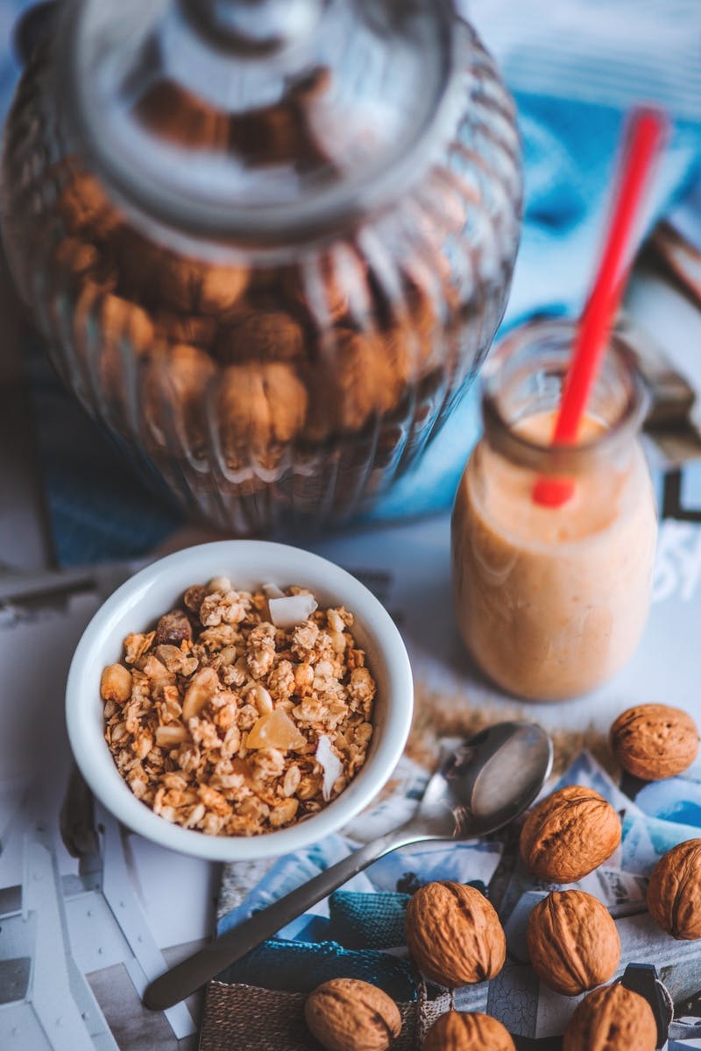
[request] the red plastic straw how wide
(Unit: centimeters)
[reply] 0.8
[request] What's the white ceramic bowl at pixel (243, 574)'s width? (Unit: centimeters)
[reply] 10.9
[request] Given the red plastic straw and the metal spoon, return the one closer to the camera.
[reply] red plastic straw
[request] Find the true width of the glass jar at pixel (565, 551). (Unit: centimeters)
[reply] 6.2
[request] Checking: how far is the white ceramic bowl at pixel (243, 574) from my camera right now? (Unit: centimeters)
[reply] 53.3
